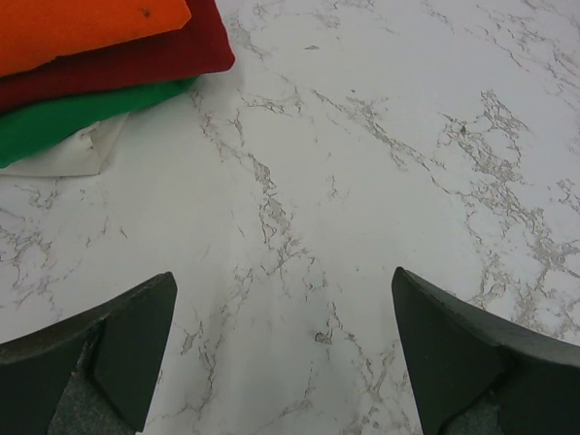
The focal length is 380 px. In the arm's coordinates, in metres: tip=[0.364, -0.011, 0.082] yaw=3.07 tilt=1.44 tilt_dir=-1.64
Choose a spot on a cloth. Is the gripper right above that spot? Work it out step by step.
Cloth: pixel (8, 138)
Spot straight below the gripper: (282, 336)
Offset right in the picture: about -0.152 m
Offset up in the picture: about 0.091 m
Picture right, in the arm's axes = (cos(yaw), sin(yaw)) = (cos(3.07), sin(3.07)) = (-0.997, 0.072)
Picture up, in the arm's axes = (-sin(yaw), cos(yaw)) = (-0.072, -0.997)
Move = offset right * picture right + offset up * picture up = -0.152 * (-0.997, 0.072) + 0.091 * (-0.072, -0.997) = (0.145, -0.102) m
New position = tip + move = (0.364, -0.011) + (0.145, -0.102) = (0.509, -0.113) m
Length of the move = sqrt(0.145^2 + (-0.102)^2) = 0.177 m
Lined up (within 0.02 m)? 0.177 >= 0.02, so no
